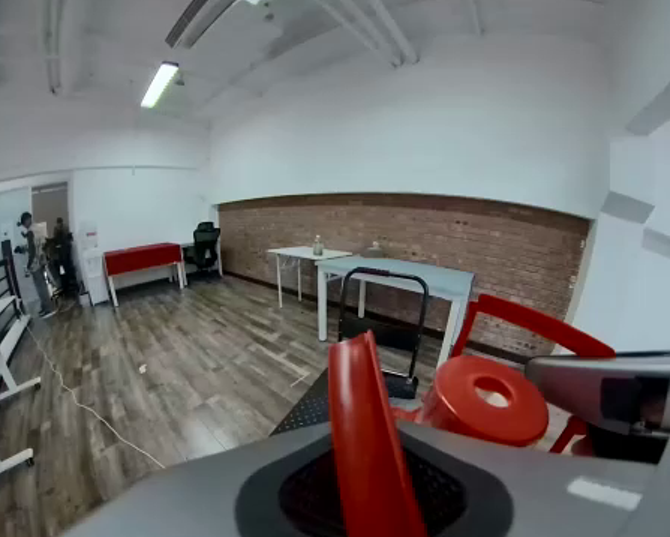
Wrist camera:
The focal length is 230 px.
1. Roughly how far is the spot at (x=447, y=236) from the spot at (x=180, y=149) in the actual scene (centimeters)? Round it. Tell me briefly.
It's about 475 cm.
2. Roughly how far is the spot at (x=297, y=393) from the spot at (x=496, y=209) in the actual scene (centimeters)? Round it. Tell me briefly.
It's about 216 cm.
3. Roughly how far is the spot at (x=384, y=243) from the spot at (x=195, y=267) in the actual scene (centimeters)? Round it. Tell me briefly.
It's about 393 cm.
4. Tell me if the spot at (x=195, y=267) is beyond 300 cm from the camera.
Yep.
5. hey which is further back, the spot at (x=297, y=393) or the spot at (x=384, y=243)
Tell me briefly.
The spot at (x=384, y=243) is the farther one.
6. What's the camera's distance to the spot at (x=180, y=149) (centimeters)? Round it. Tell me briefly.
About 374 cm from the camera.
